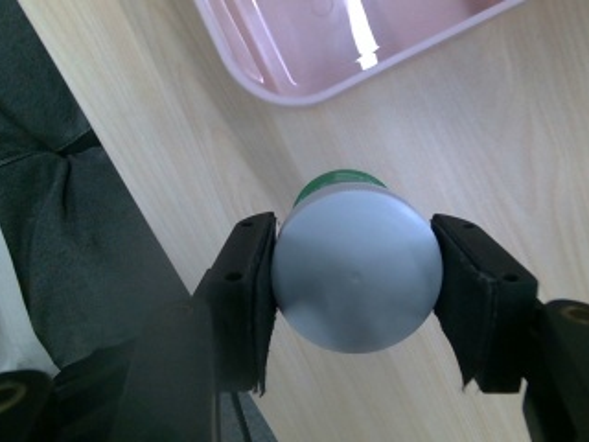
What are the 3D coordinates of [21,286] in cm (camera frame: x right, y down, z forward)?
(-22.8, 5.5, 34.7)

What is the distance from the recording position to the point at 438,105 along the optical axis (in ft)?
0.830

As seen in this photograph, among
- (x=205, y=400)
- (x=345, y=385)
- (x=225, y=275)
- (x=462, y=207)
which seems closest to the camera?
(x=205, y=400)

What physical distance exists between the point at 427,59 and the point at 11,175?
33.5 centimetres

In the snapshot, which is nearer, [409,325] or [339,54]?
[409,325]

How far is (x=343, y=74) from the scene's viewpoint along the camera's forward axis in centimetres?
25.0

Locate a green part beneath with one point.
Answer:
(343, 179)

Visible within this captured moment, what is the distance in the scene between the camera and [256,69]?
0.829ft

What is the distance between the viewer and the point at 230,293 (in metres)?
0.073

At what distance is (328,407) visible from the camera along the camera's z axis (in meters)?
0.306

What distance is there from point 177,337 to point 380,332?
47mm

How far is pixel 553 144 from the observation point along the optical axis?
25.4 centimetres

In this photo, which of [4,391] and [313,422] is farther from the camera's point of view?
[313,422]

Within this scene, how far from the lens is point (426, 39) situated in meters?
0.242

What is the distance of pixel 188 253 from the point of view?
0.282 m

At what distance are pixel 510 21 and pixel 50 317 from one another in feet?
1.385

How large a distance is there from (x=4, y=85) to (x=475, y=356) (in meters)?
0.397

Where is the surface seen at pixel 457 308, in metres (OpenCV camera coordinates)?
(0.035, 0.019, 0.084)
